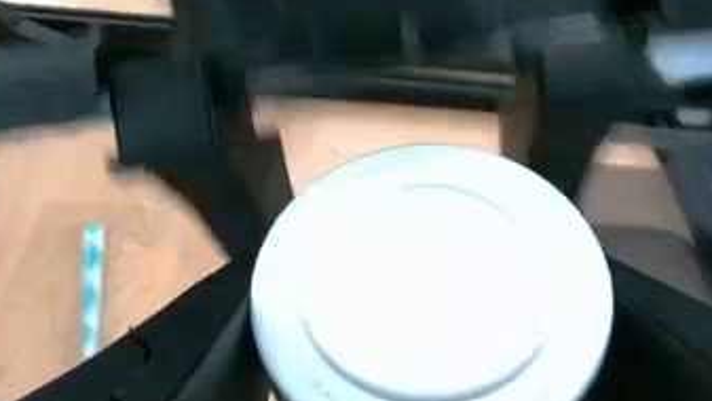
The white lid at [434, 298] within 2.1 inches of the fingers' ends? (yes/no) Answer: yes
